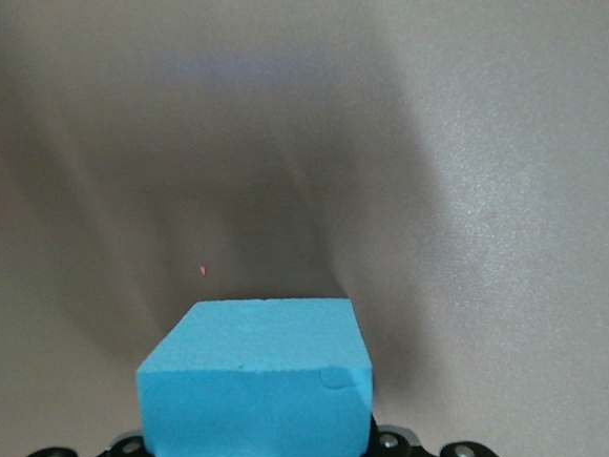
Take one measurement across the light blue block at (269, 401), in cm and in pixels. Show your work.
Real size ≈ 5.8 cm
Edge pixels: (140, 401), (371, 401)
Apparent size = 371 - 140 = 231 px
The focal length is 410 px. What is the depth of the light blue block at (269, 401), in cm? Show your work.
Depth = focal length · real size / apparent size = 410 · 5.8 / 231 = 10.3 cm
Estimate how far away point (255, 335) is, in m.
0.121
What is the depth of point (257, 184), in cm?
15.0
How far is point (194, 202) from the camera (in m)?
0.155
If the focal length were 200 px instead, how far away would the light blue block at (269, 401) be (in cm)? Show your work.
Depth = focal length · real size / apparent size = 200 · 5.8 / 231 = 5.0 cm
